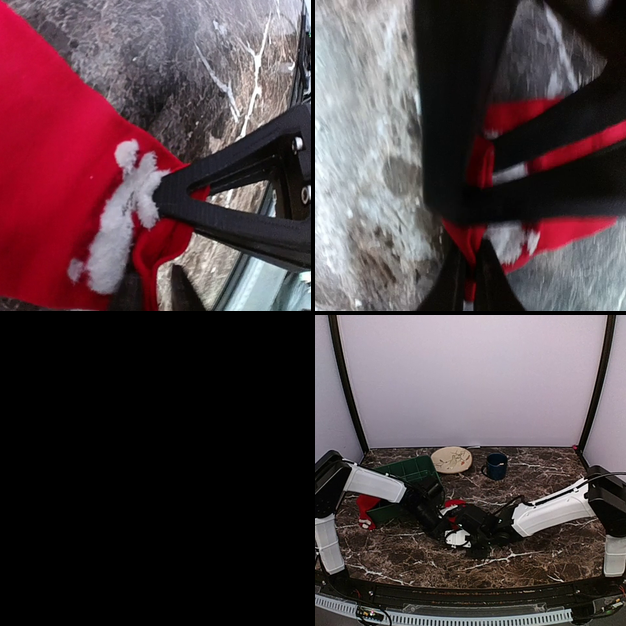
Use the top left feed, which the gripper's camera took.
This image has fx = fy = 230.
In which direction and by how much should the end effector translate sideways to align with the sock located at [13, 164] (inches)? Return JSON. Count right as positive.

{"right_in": -1.6}

